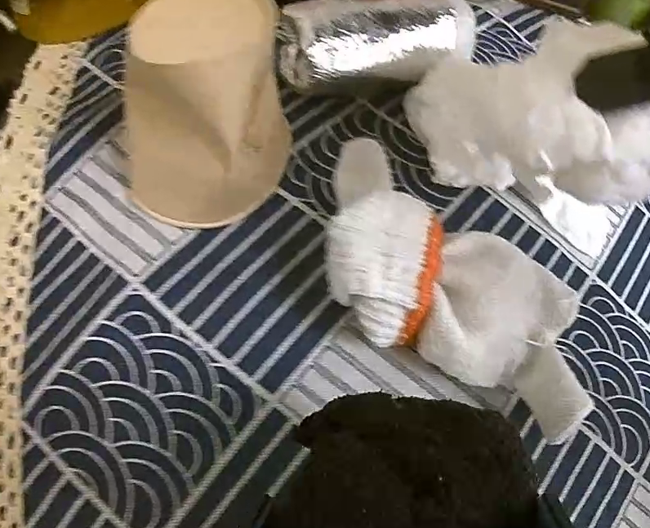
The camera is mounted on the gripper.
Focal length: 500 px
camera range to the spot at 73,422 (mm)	171
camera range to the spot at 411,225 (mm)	179
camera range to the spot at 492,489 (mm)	96
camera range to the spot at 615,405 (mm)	199
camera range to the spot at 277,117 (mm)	219
